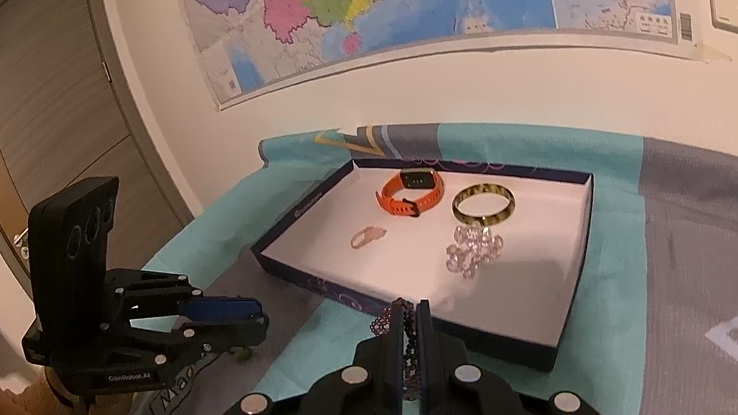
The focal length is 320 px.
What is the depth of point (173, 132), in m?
0.988
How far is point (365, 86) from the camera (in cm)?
43.7
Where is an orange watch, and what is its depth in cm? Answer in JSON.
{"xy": [420, 178], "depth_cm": 35.7}
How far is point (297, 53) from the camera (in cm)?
45.6
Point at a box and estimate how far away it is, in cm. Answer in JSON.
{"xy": [510, 312], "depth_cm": 21.3}
